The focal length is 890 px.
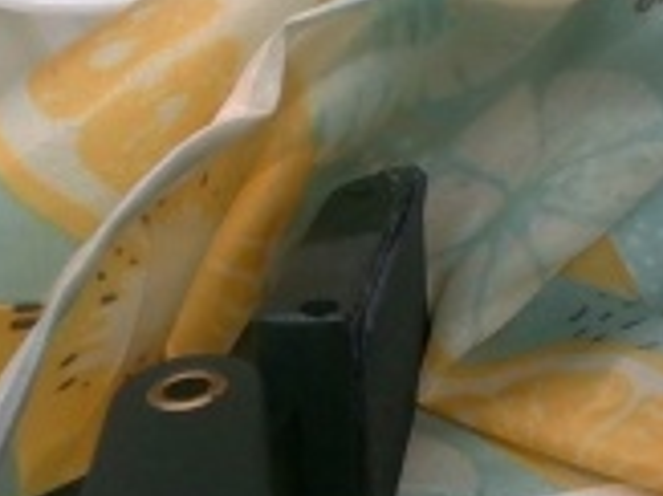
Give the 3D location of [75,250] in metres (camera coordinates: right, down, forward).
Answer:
(-0.021, 0.000, 0.082)

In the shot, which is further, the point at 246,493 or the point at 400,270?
the point at 400,270

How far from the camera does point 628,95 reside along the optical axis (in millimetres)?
91

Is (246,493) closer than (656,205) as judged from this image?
Yes

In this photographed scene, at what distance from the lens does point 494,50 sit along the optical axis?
8.8cm

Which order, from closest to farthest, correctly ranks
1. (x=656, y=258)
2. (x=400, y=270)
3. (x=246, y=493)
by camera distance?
1. (x=246, y=493)
2. (x=400, y=270)
3. (x=656, y=258)

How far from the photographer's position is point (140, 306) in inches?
3.48

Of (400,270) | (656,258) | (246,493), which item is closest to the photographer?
(246,493)

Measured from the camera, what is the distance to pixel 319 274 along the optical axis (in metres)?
0.071

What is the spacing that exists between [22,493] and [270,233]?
0.031m

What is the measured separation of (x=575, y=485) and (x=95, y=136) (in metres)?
0.056

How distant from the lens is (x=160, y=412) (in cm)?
6.3

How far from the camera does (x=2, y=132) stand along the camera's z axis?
8.2 centimetres

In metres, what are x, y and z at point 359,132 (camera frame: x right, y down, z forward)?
(0.003, -0.011, 0.083)

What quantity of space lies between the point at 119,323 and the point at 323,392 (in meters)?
0.028

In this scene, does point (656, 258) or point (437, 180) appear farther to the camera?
point (656, 258)

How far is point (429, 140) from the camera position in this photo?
91mm

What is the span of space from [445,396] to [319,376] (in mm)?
32

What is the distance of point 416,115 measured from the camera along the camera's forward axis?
87mm

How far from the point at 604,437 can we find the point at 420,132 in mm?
36

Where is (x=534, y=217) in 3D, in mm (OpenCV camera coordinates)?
(22, -3, 96)

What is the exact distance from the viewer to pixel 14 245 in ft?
0.266
